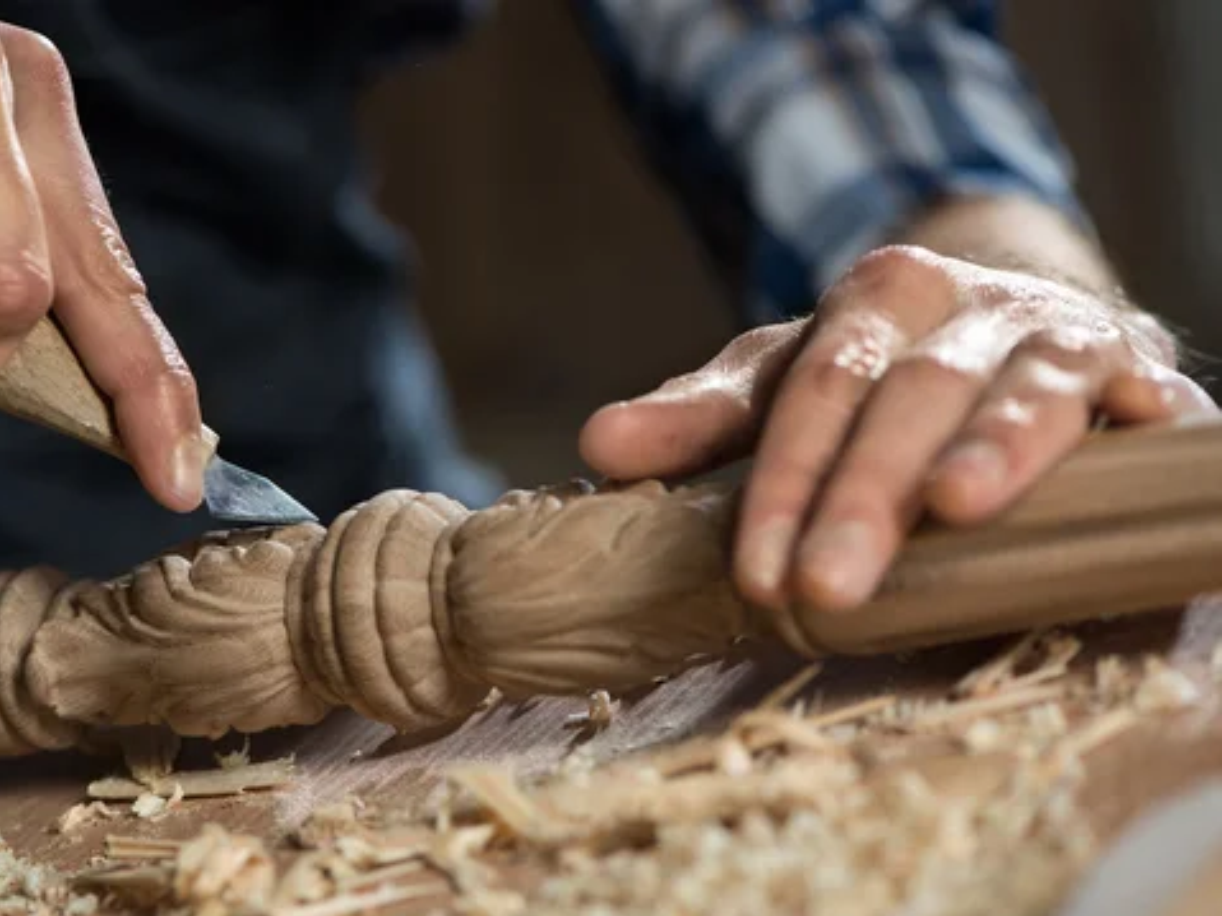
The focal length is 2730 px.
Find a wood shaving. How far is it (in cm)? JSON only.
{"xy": [200, 782], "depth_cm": 52.7}
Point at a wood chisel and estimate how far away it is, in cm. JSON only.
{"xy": [80, 404], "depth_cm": 51.8}
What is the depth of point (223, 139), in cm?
72.4
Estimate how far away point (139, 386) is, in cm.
51.2
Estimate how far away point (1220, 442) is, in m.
0.44
